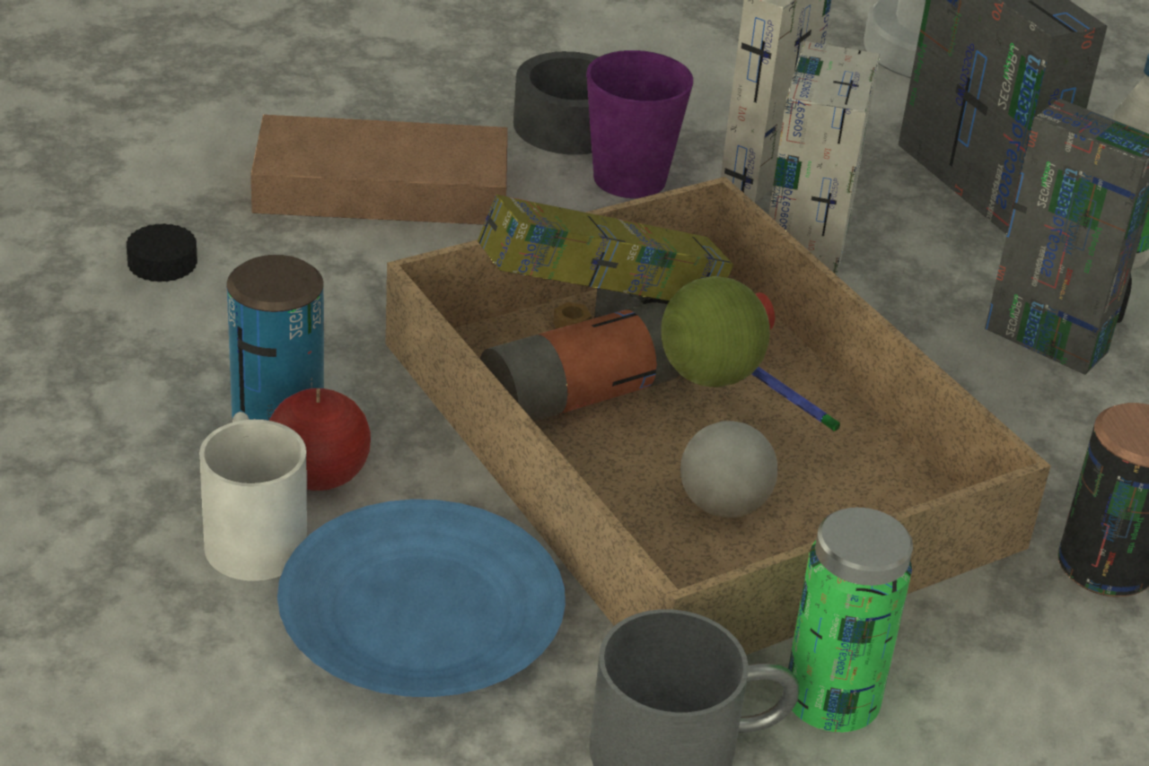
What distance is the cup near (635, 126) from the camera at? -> About 1.71 metres.
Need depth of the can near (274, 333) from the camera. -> About 1.41 metres.
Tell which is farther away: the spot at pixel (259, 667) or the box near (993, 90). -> The box near (993, 90).
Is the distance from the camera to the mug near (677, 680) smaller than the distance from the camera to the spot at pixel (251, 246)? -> Yes.
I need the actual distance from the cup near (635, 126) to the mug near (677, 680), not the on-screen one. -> About 0.58 metres.
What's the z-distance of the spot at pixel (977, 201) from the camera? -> About 1.78 metres.
